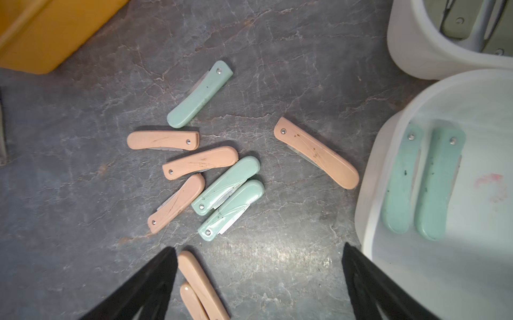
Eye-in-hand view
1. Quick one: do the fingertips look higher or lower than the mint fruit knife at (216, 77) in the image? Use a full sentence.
The fingertips are lower in the image.
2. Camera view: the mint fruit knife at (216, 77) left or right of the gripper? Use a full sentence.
Measured against the claw, the mint fruit knife at (216, 77) lies left.
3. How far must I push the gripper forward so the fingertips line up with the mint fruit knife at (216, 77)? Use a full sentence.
Along the tool axis, the mint fruit knife at (216, 77) sits beyond the tool tip by 16.2 cm.
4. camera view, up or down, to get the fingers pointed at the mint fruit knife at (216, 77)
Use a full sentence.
To aim directly at the mint fruit knife at (216, 77), the end effector must shift, in its own camera frame, up.
